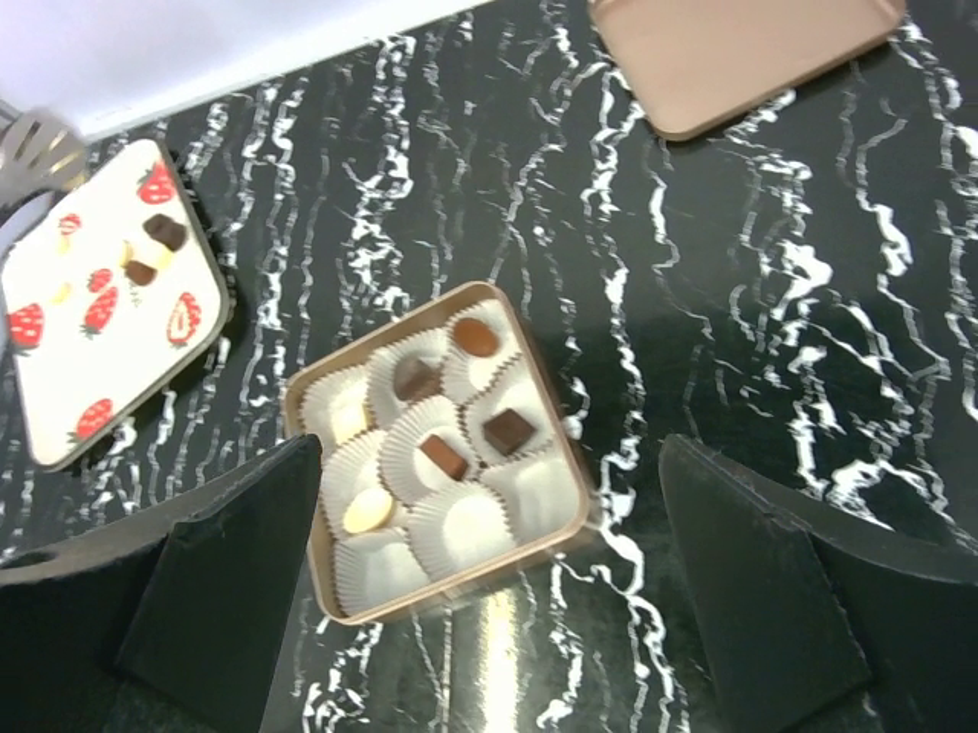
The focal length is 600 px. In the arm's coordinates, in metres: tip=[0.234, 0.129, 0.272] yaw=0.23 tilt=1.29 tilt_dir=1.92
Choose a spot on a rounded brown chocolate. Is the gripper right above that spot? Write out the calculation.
Rounded brown chocolate: pixel (474, 336)
Where the gripper would land: (652, 552)
Error right in the image ~ -0.107 m
Error up in the image ~ 0.156 m
Image right, in the arm's axes = (cos(yaw), sin(yaw)) = (cos(0.23), sin(0.23)) = (0.974, 0.228)
Image up, in the arm's axes = (-sin(yaw), cos(yaw)) = (-0.228, 0.974)
Move = error right * image right + error up * image up = -0.107 * (0.974, 0.228) + 0.156 * (-0.228, 0.974) = (-0.140, 0.128) m
New position = tip + move = (0.234, 0.129) + (-0.140, 0.128) = (0.094, 0.257) m
Distance to move = sqrt((-0.140)**2 + 0.128**2) = 0.190 m
Lined up (within 0.02 m)? 0.190 >= 0.02, so no
